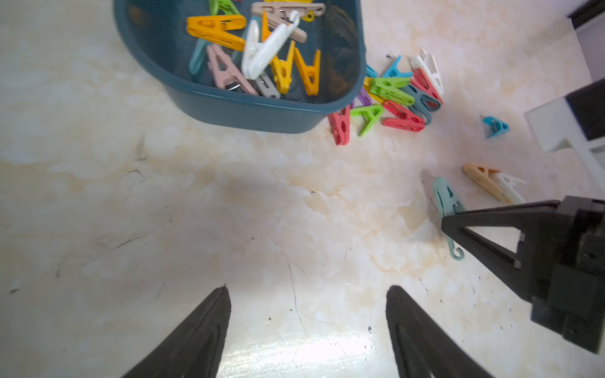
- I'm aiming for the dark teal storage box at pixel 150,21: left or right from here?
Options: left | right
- left
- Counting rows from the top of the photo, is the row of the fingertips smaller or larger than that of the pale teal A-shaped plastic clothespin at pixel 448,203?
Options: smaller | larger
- larger
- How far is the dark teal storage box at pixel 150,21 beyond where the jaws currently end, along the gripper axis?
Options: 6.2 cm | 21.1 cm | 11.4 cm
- 11.4 cm
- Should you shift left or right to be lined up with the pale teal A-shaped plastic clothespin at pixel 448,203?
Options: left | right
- right
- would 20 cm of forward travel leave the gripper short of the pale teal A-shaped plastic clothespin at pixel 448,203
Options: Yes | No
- No
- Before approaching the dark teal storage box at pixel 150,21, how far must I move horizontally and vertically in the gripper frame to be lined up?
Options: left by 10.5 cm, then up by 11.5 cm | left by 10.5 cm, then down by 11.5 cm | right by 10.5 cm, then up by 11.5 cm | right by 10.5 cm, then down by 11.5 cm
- left by 10.5 cm, then up by 11.5 cm
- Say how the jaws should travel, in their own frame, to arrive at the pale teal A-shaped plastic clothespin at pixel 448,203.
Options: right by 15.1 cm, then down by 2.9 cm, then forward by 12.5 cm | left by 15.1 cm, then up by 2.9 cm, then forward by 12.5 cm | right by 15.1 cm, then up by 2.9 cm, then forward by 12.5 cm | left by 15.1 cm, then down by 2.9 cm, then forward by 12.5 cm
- right by 15.1 cm, then down by 2.9 cm, then forward by 12.5 cm
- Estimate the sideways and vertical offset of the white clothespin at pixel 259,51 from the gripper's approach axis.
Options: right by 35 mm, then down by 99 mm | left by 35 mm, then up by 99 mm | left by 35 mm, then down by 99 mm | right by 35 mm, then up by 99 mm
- left by 35 mm, then up by 99 mm
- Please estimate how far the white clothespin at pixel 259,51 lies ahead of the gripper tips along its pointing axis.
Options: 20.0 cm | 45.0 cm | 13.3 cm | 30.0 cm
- 13.3 cm
